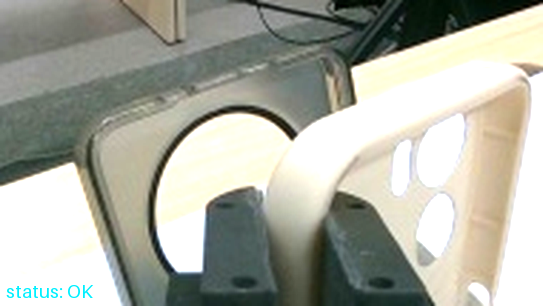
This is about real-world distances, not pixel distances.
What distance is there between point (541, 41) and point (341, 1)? 120.2 cm
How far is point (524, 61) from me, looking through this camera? 53.3 cm
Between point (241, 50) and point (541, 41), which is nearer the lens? point (541, 41)
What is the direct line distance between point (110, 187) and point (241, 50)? 173.3 cm
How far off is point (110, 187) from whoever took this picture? 14.1 cm
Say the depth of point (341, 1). 172.1 cm
